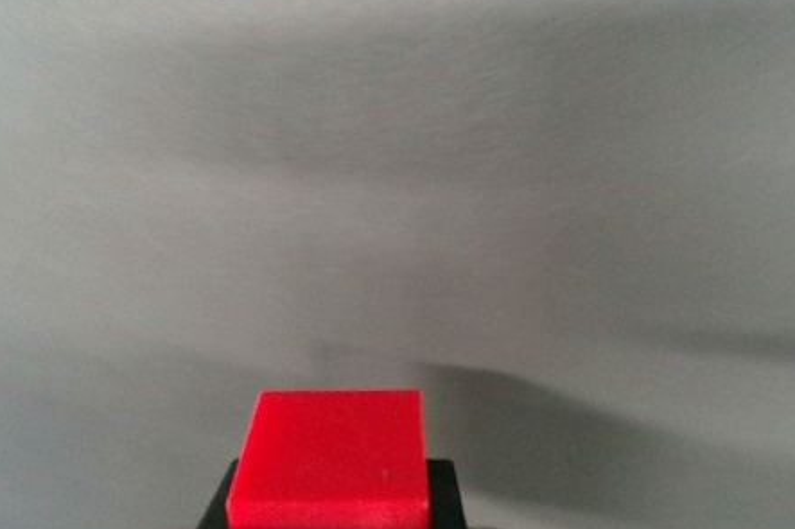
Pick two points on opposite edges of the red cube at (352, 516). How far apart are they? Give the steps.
Physical size ~ 3.4 cm
Edge pixels: (228, 516), (428, 516)
Size in the image = 428 - 228 = 200 px
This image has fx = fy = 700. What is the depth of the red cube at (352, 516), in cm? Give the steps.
Depth = focal length * physical size / size in the image = 700 * 3.4 / 200 = 11.9 cm
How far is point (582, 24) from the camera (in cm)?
12.8
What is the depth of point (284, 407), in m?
0.144
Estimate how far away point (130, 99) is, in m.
0.179
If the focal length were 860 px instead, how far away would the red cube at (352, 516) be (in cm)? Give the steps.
Depth = focal length * physical size / size in the image = 860 * 3.4 / 200 = 14.6 cm
